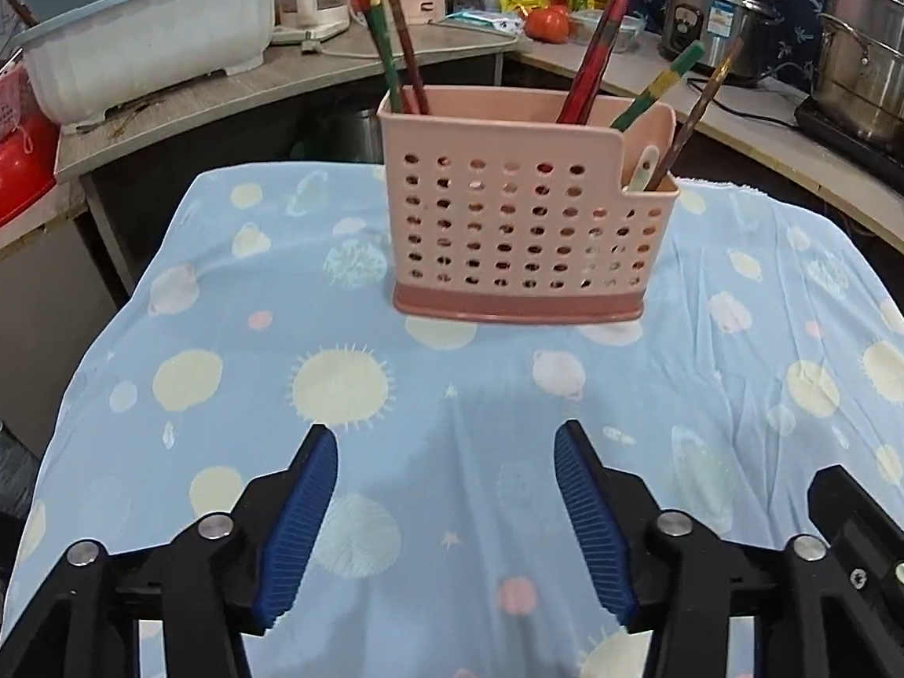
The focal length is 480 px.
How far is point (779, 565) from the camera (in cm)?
6.2
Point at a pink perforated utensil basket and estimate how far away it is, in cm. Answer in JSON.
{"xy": [514, 214], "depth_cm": 28.4}
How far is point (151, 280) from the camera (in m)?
0.368
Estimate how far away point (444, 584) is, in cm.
20.9
